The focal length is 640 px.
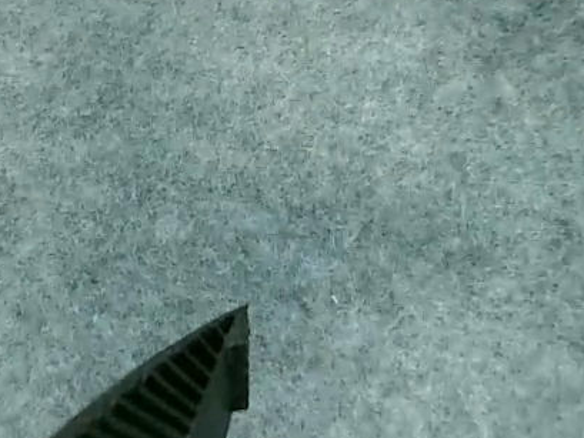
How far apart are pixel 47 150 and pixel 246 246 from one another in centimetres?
8.1

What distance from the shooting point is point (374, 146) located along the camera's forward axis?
20.1 centimetres

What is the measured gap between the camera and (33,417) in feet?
0.638

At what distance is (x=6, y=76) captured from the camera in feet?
0.770

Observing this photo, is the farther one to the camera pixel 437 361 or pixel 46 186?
pixel 46 186

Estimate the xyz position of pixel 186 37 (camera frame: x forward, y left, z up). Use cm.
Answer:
(22.6, 3.7, 6.3)

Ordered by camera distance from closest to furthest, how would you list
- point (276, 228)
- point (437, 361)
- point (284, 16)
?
point (437, 361) < point (276, 228) < point (284, 16)

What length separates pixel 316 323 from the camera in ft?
0.613

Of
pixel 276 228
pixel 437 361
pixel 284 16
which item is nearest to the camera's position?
pixel 437 361

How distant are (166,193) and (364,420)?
9.4 cm

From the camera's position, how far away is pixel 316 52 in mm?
215

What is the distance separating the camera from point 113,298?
0.201m

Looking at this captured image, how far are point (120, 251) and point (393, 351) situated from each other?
0.299 ft

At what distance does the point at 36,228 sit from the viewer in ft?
0.701

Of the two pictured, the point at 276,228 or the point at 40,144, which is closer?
the point at 276,228

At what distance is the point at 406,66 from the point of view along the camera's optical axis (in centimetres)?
20.7

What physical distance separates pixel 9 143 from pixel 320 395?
13.9 centimetres

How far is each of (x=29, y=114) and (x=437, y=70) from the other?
14.1 centimetres

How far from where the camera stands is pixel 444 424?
0.173m

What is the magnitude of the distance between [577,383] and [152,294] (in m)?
0.123

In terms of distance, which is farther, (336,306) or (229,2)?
(229,2)

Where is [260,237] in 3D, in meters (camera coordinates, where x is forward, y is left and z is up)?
(0.198, 0.010, -0.006)

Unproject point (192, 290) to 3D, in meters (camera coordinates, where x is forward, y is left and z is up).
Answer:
(0.198, 0.031, -0.022)
